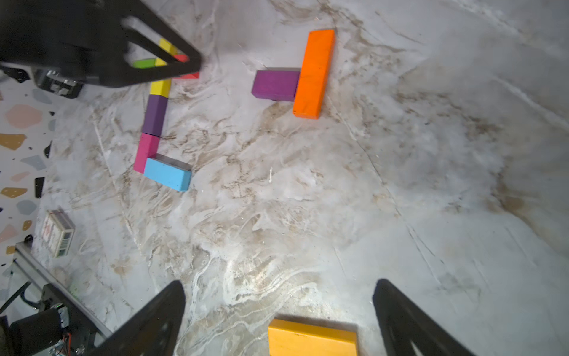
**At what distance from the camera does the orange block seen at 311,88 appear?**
0.218 meters

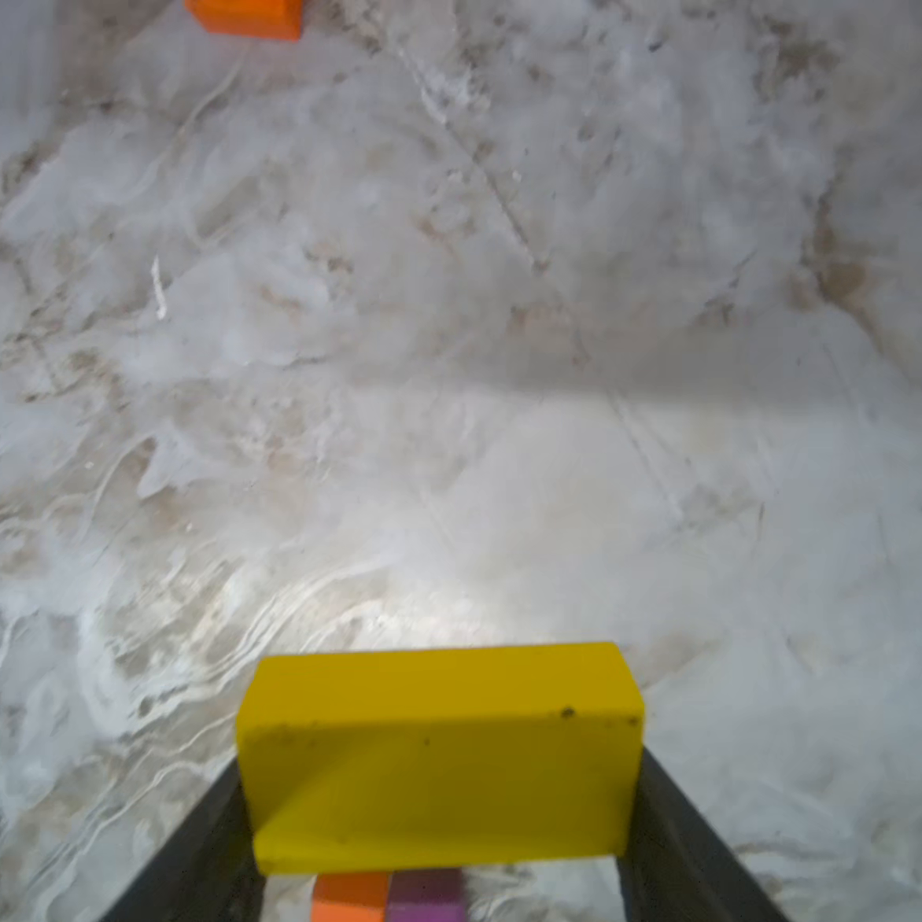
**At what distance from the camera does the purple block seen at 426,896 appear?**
0.208 meters

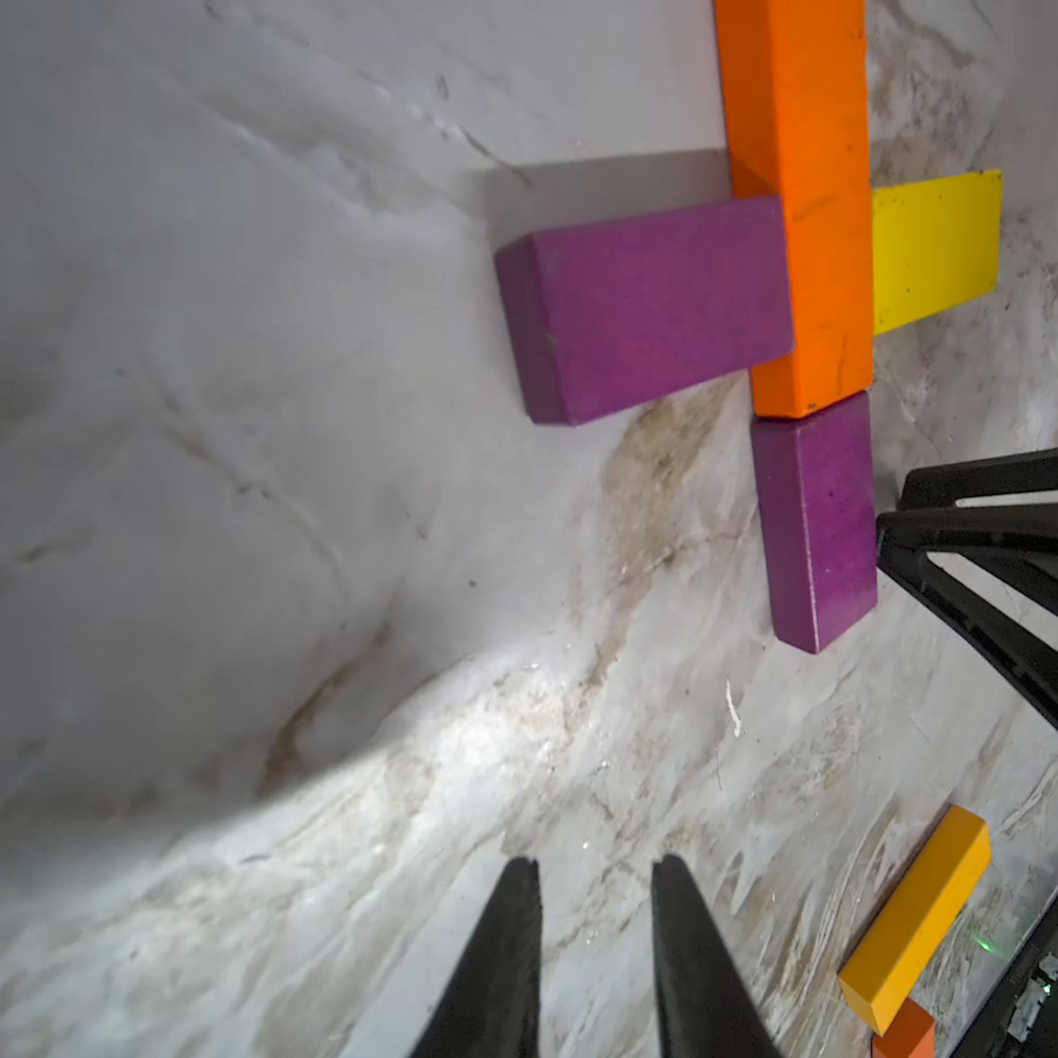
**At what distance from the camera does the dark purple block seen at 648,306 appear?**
0.103 meters

